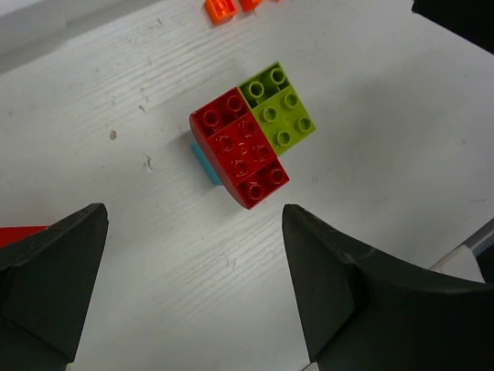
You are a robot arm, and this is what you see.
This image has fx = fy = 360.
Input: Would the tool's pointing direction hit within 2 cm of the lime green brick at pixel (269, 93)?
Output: no
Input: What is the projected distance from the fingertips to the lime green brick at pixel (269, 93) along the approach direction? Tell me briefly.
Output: 9.2 cm.
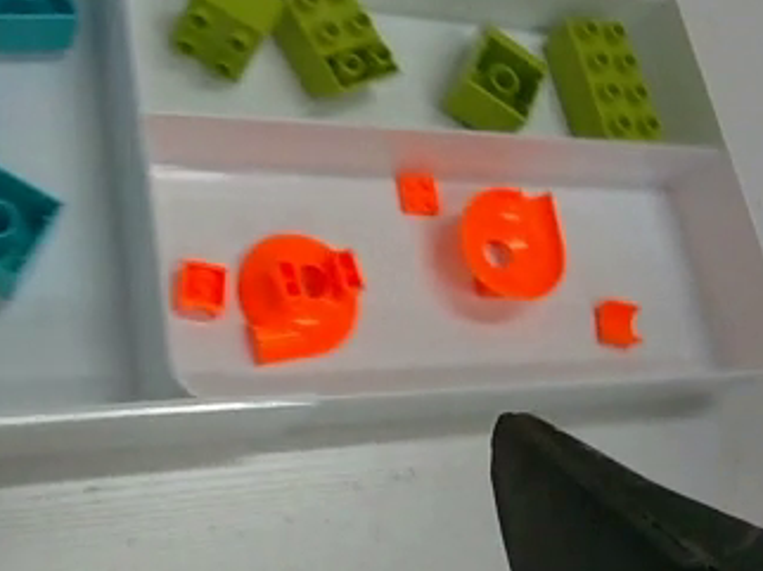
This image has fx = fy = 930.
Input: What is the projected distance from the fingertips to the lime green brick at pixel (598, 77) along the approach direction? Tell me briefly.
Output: 26.3 cm.
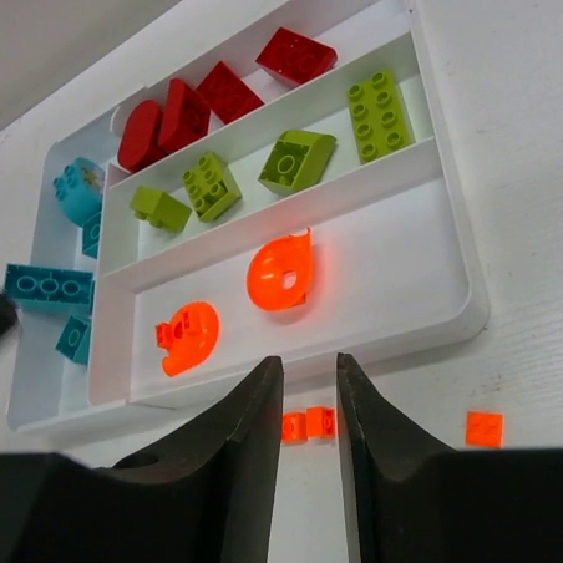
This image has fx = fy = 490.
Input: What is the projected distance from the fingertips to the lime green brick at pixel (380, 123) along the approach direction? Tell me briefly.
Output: 18.8 cm.
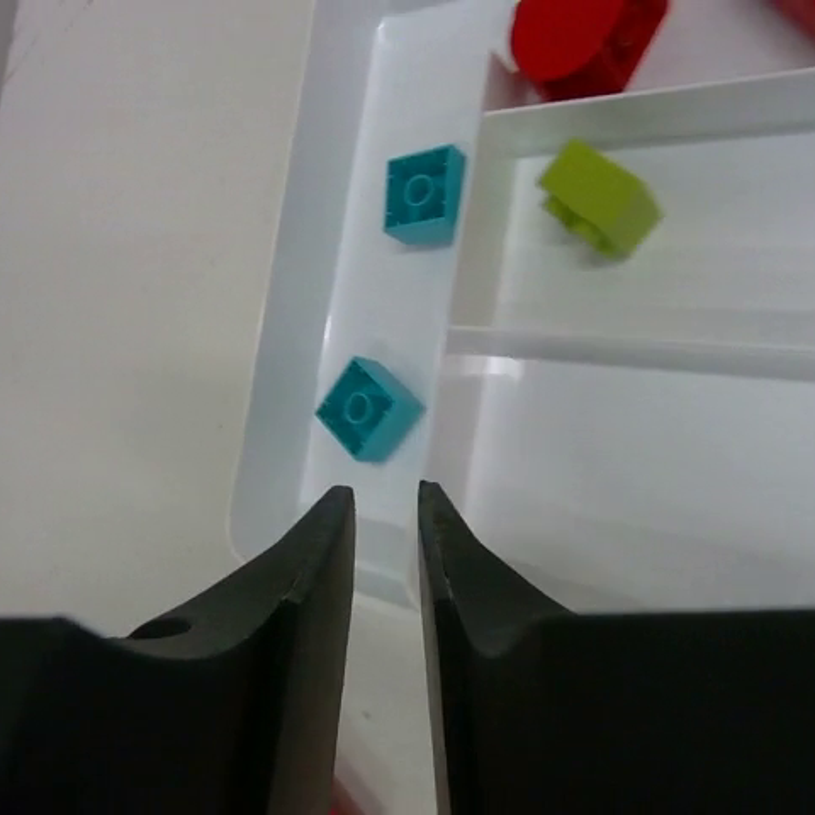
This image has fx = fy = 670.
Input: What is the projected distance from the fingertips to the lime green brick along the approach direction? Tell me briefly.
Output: 10.8 cm.
